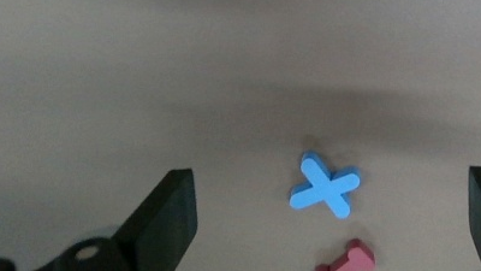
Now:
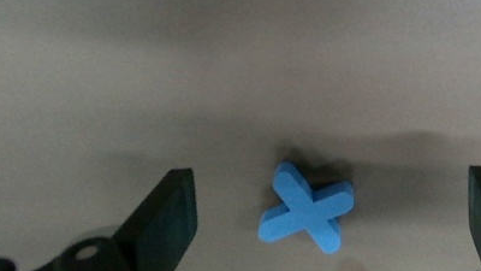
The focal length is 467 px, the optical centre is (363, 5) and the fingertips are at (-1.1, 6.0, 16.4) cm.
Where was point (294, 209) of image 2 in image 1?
[316, 185]
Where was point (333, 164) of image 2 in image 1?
[345, 152]
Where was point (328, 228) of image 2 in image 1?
[341, 200]
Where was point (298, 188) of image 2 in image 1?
[319, 170]
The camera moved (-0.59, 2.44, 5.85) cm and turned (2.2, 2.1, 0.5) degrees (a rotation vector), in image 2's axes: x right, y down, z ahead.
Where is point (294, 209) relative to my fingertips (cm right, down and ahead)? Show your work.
In image 1: (316, 185)
Lens distortion: small
Corrected for the turn = (316, 185) rotated by (-2.2, -2.1, -0.5) degrees = (299, 207)
Shift in x = 299 - 294 = 5 px, too small to triangulate
Depth ≈ 17.1 cm
Right of the camera = (x - centre x) * depth / focal length = (294 - 363) * 17.1 / 467 = -2.5 cm
Down from the camera = (y - centre y) * depth / focal length = (209 - 5) * 17.1 / 467 = 7.5 cm
Offset = (right, down, depth) - fingertips = (-2.5, 7.5, 17.1) - (-1.1, 6.0, 16.4) = (-1.4, 1.5, 0.7) cm
Between the fingers? maybe
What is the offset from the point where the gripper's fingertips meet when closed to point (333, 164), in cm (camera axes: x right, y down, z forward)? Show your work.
In image 1: (345, 152)
Lens distortion: small, but the point shifts too little to triangulate reliably
Depth ≈ 17.6 cm
Right of the camera = (x - centre x) * depth / focal length = (333 - 363) * 17.6 / 467 = -1.1 cm
Down from the camera = (y - centre y) * depth / focal length = (164 - 5) * 17.6 / 467 = 6.0 cm
Offset = (right, down, depth) - fingertips = (-1.1, 6.0, 17.6) - (-1.1, 6.0, 16.4) = (0.0, 0.0, 1.2) cm
Between the fingers? maybe
